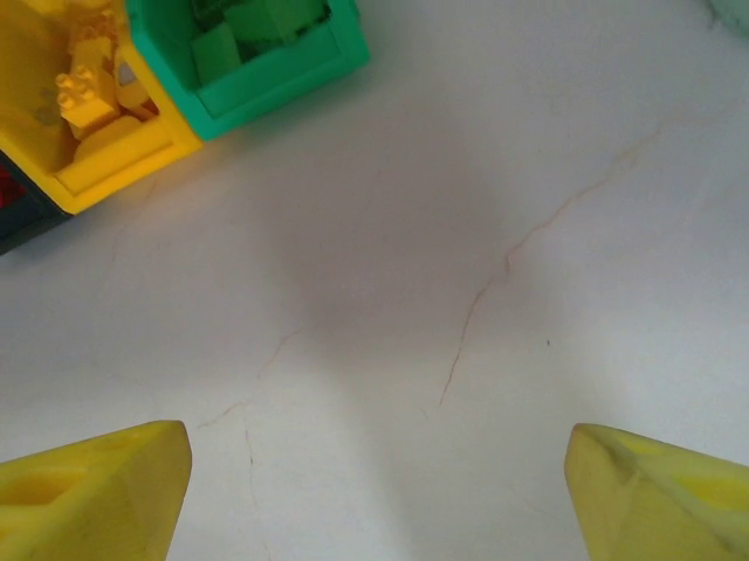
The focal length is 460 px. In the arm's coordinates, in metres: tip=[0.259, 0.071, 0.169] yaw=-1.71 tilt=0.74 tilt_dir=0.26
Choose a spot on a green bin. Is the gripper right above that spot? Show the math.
Green bin: pixel (281, 83)
Going straight down, the gripper lands at: (477, 402)
Gap right in the image ≈ -0.103 m
Gap up in the image ≈ 0.186 m
Image right, in the arm's axes = (cos(yaw), sin(yaw)) = (cos(-1.71), sin(-1.71)) = (-0.139, -0.990)
Image up, in the arm's axes = (-sin(yaw), cos(yaw)) = (0.990, -0.139)
Move = gap right × image right + gap up × image up = -0.103 × (-0.139, -0.990) + 0.186 × (0.990, -0.139) = (0.198, 0.076) m
Target = tip + move = (0.259, 0.071) + (0.198, 0.076) = (0.457, 0.147) m
Length of the move = √(0.198² + 0.076²) = 0.212 m
Lined up (within 0.02 m)? 0.212 ≥ 0.02, so no
